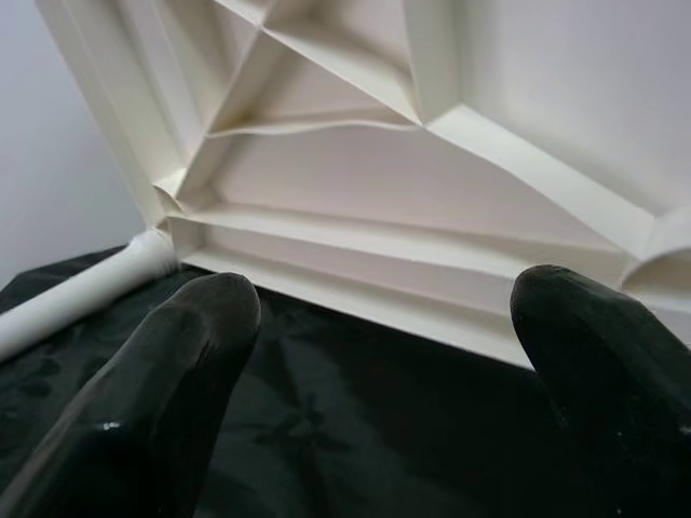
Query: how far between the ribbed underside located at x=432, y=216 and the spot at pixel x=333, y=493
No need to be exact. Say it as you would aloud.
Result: Fifteen centimetres
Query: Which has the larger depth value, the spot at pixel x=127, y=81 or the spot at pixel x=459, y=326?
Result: The spot at pixel x=127, y=81
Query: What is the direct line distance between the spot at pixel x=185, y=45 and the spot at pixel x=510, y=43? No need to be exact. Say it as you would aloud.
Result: Twenty-one centimetres
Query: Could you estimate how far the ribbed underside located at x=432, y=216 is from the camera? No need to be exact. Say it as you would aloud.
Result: Twenty-six centimetres
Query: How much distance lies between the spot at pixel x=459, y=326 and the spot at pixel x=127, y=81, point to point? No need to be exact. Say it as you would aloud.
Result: Thirty-three centimetres
